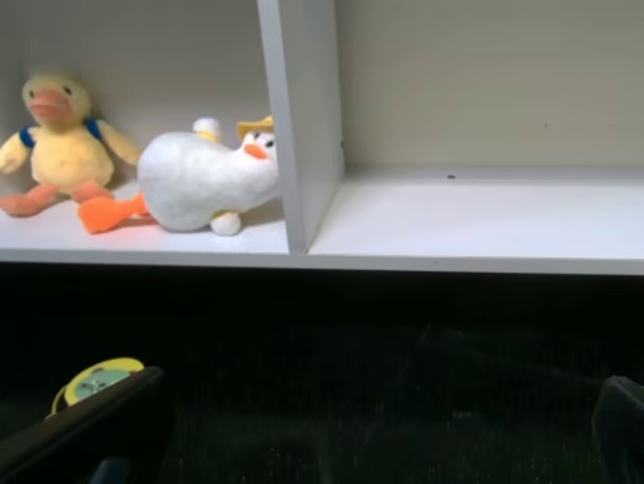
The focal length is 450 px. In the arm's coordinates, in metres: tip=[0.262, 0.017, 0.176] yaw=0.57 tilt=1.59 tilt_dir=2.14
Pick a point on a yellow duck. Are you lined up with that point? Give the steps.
Yellow duck: pixel (51, 135)
Going straight down, the gripper lands: below the picture
Error right in the picture: about -0.308 m
Error up in the picture: about 0.318 m
Picture right, in the arm's axes = (cos(yaw), sin(yaw)) = (cos(0.57), sin(0.57)) = (0.842, 0.540)
Picture up, in the arm's axes = (-sin(yaw), cos(yaw)) = (-0.540, 0.842)
Move = error right * picture right + error up * picture up = -0.308 * (0.842, 0.540) + 0.318 * (-0.540, 0.842) = (-0.431, 0.101) m
Target = tip + move = (0.262, 0.017) + (-0.431, 0.101) = (-0.169, 0.118) m
Length of the move = sqrt((-0.431)^2 + 0.101^2) = 0.443 m
Lined up (within 0.02 m)? 0.443 >= 0.02, so no
